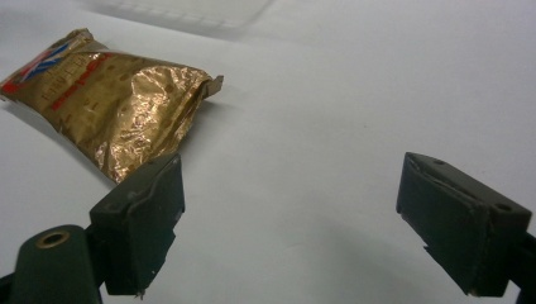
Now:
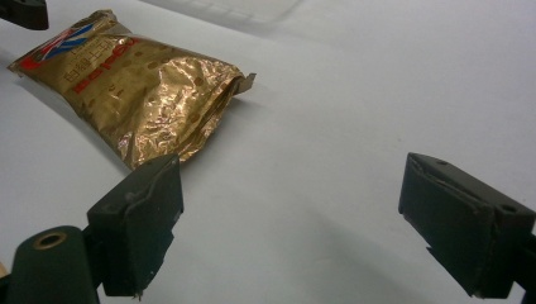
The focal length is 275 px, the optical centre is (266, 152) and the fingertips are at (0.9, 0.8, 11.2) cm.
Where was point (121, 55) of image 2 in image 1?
[95, 70]
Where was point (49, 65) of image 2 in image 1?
[28, 86]
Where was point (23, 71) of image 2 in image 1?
[5, 95]
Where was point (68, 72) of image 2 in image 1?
[46, 91]
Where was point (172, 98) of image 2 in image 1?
[144, 106]
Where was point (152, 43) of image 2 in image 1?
[124, 56]
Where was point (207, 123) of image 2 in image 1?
[180, 127]
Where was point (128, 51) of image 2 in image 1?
[101, 66]
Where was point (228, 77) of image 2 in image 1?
[196, 82]
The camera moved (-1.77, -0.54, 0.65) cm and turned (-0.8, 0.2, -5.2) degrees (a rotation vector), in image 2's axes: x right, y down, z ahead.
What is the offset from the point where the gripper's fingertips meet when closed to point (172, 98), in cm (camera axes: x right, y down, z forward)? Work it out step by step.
In image 1: (144, 106)
Lens distortion: small
Corrected for the turn = (144, 106) rotated by (0.8, -0.2, 5.2) degrees = (147, 91)
Parallax in x = 147 − 172 = -25 px
Pixels from centre = 147 − 266 = -119 px
Depth = (focal length × move right − pixels from centre × move ahead) ÷ parallax = (275 × (-1.77) − (-119) × 0.65) ÷ (-25) = (-486.75 − (-77.35)) ÷ (-25) = -409.4 ÷ (-25) = 16.4 cm
Right of the camera = (x − centre x) × depth ÷ focal length = (172 − 266) × 16.4 ÷ 275 = -5.6 cm
Down from the camera = (y − centre y) × depth ÷ focal length = (98 − 152) × 16.4 ÷ 275 = -3.2 cm
Offset = (right, down, depth) − fingertips = (-5.6, -3.2, 16.4) − (0.9, 0.8, 11.2) = (-6.5, -4.0, 5.2) cm
Between the fingers? no
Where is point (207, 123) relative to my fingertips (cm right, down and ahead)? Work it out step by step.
In image 1: (180, 127)
Lens distortion: small
Corrected for the turn = (180, 127) rotated by (0.8, -0.2, 5.2) degrees = (182, 115)
Parallax in x = 182 − 207 = -25 px
Pixels from centre = 182 − 266 = -84 px
Depth = (focal length × move right − pixels from centre × move ahead) ÷ parallax = (275 × (-1.77) − (-84) × 0.65) ÷ (-25) = (-486.75 − (-54.6)) ÷ (-25) = -432.15 ÷ (-25) = 17.3 cm
Right of the camera = (x − centre x) × depth ÷ focal length = (207 − 266) × 17.3 ÷ 275 = -3.7 cm
Down from the camera = (y − centre y) × depth ÷ focal length = (123 − 152) × 17.3 ÷ 275 = -1.8 cm
Offset = (right, down, depth) − fingertips = (-3.7, -1.8, 17.3) − (0.9, 0.8, 11.2) = (-4.6, -2.6, 6.1) cm
Between the fingers? no
